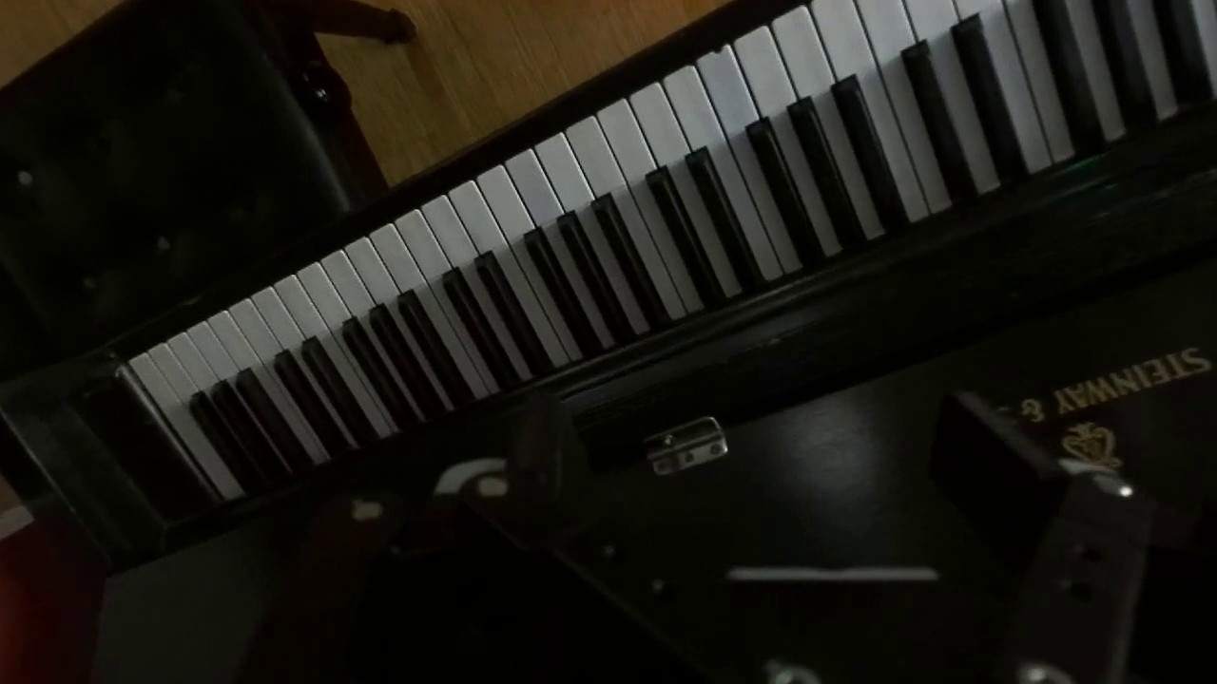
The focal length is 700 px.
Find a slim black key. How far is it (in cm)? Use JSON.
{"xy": [699, 160], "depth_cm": 44.2}
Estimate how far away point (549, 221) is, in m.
0.477
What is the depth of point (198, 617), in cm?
50.6
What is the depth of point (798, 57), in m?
0.416
